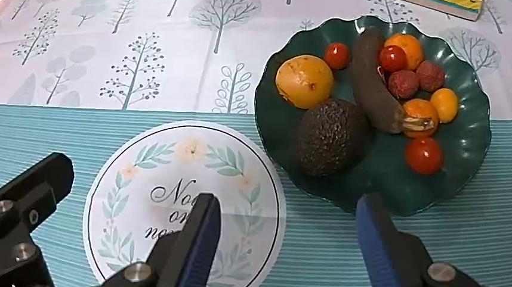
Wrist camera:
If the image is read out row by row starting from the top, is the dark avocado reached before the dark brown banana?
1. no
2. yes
1
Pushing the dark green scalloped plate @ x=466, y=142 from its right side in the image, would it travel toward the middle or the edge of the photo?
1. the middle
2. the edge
1
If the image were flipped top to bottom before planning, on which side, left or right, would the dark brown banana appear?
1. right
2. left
1
